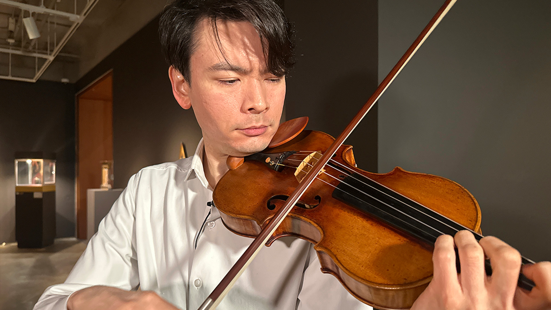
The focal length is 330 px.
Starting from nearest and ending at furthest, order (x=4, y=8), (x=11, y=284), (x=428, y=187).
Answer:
(x=428, y=187)
(x=11, y=284)
(x=4, y=8)

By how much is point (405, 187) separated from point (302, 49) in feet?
3.77

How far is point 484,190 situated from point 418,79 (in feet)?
1.63

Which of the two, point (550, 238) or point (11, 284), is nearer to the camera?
point (550, 238)

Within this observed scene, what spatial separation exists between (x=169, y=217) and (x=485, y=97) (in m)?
1.24

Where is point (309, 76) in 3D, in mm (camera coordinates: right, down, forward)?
(163, -375, 1572)

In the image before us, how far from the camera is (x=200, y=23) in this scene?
32.8 inches

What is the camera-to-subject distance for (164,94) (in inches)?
134

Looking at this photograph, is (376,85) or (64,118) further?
(64,118)

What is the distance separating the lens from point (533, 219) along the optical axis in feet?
4.09

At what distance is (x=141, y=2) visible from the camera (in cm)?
395

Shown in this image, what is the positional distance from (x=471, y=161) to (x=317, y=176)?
846mm

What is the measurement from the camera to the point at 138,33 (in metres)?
4.04

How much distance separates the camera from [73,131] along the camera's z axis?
6.71 m

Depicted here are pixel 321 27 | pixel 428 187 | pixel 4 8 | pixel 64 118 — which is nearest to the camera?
pixel 428 187

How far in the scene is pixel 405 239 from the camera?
499 mm

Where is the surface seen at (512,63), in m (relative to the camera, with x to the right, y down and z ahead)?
(0.94, -0.36, 1.31)

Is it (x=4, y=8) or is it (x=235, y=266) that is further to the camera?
(x=4, y=8)

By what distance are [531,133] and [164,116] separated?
310 cm

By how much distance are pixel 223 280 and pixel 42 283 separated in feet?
14.6

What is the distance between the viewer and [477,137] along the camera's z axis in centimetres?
127

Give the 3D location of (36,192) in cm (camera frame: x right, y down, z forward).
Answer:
(-415, 65, 574)

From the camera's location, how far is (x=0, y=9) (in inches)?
180
